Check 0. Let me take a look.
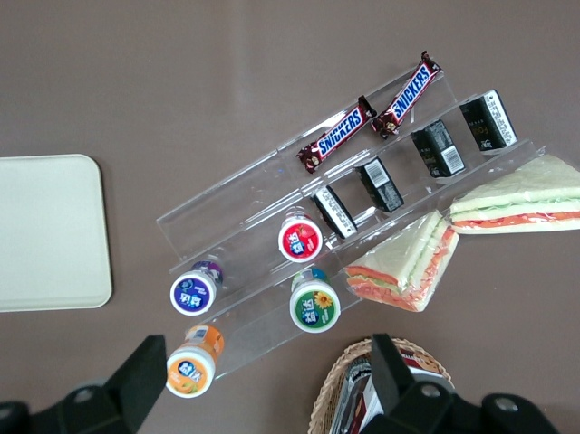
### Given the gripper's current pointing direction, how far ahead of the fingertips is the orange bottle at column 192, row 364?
Around 8.3in to go.

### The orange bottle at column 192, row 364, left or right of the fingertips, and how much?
My estimate is 4.0in left.

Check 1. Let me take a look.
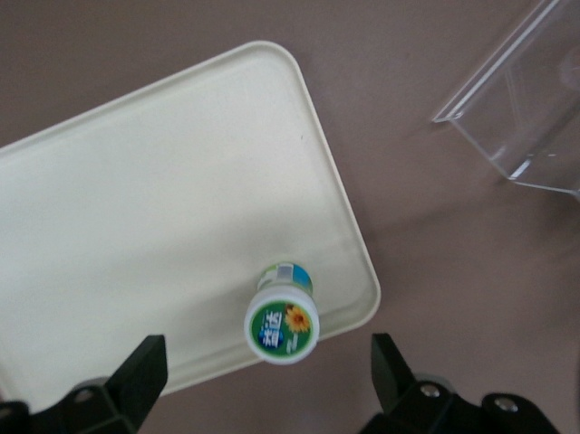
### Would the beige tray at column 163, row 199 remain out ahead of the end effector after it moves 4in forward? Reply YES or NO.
YES.

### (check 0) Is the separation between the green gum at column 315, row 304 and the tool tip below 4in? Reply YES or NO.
NO.

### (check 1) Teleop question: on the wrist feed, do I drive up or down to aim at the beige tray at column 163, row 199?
Up, in the image.

